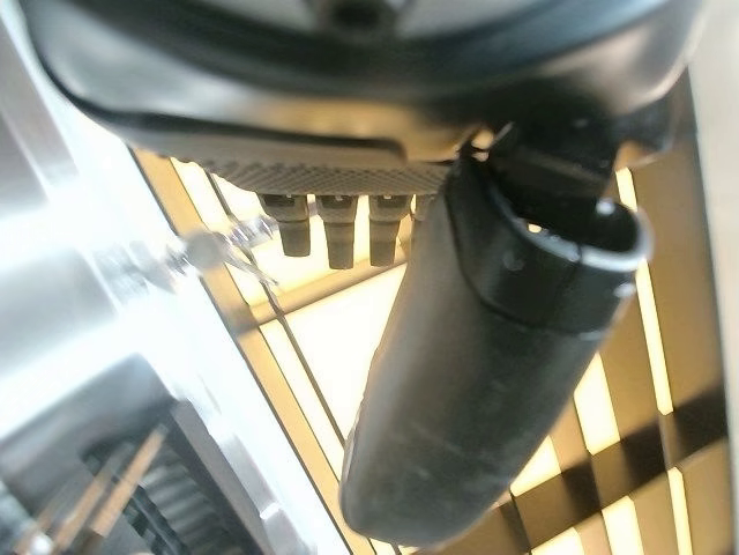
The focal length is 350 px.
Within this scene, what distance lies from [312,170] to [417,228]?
0.047 metres

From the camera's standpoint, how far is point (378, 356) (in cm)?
7.3

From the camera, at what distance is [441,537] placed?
0.264 feet

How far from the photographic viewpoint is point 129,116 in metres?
0.051

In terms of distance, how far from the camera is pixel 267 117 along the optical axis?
5.0 cm

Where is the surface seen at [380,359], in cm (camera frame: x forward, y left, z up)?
(7.1, 0.1, -1.3)

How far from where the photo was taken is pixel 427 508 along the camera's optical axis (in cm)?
7.5

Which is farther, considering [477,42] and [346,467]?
[346,467]

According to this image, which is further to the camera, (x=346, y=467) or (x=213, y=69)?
(x=346, y=467)

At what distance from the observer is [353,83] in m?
0.046

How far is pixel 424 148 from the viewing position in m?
0.056

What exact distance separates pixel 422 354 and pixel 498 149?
1.37 inches

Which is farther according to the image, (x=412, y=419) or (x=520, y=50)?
(x=412, y=419)

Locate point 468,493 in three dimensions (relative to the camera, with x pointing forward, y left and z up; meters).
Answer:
(0.071, -0.016, -0.040)

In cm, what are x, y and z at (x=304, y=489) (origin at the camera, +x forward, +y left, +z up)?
(46.7, 10.8, -25.9)

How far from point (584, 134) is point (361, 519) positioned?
0.300ft

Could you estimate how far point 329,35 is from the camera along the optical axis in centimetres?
4.2

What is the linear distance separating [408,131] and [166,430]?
371mm

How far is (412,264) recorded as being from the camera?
0.198 feet

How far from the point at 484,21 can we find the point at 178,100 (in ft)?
0.137
